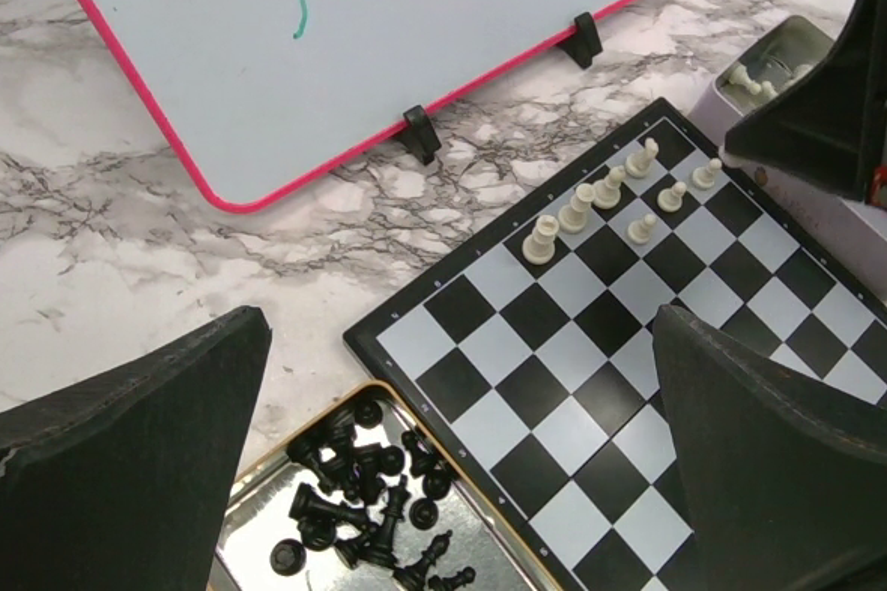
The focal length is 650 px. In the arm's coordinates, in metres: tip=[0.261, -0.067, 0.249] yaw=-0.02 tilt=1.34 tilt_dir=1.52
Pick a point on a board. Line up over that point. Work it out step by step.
Board: at (508, 342)
Where the gripper would land: (419, 461)
Error right in the picture ~ 0.049 m
Error up in the picture ~ 0.065 m
Picture right, in the arm's axes = (cos(yaw), sin(yaw)) = (cos(-0.02), sin(-0.02)) = (1.000, -0.020)
Picture up, in the arm's axes = (-sin(yaw), cos(yaw)) = (0.020, 1.000)
Move = error right * picture right + error up * picture up = 0.049 * (1.000, -0.020) + 0.065 * (0.020, 1.000) = (0.050, 0.064) m
Target = tip + move = (0.261, -0.067) + (0.050, 0.064) = (0.311, -0.003) m
Distance to move = sqrt(0.050**2 + 0.064**2) = 0.081 m
Lined up before moving (within 0.02 m)? 0.081 >= 0.02, so no
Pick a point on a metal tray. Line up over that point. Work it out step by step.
Metal tray: at (486, 546)
Where the gripper would land: (419, 461)
Error right in the picture ~ 0.037 m
Error up in the picture ~ -0.042 m
Picture right, in the arm's axes = (cos(yaw), sin(yaw)) = (cos(-0.02), sin(-0.02)) = (1.000, -0.020)
Picture up, in the arm's axes = (-sin(yaw), cos(yaw)) = (0.020, 1.000)
Move = error right * picture right + error up * picture up = 0.037 * (1.000, -0.020) + (-0.042) * (0.020, 1.000) = (0.036, -0.043) m
Target = tip + move = (0.261, -0.067) + (0.036, -0.043) = (0.297, -0.110) m
Distance to move = sqrt(0.036**2 + (-0.043)**2) = 0.056 m
Lined up before moving (within 0.02 m)? 0.056 >= 0.02, so no
